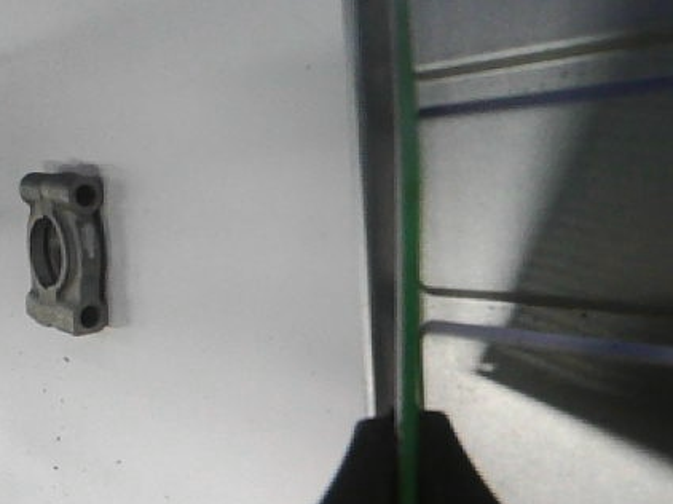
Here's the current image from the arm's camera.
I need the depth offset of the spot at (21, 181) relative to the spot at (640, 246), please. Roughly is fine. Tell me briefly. Depth difference is 158 mm.
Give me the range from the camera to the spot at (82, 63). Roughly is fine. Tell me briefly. About 268 mm.
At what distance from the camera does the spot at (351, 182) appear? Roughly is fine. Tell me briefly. It's 182 mm away.
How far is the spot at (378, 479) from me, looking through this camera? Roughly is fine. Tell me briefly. Its depth is about 92 mm.
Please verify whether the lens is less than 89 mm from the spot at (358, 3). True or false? False.
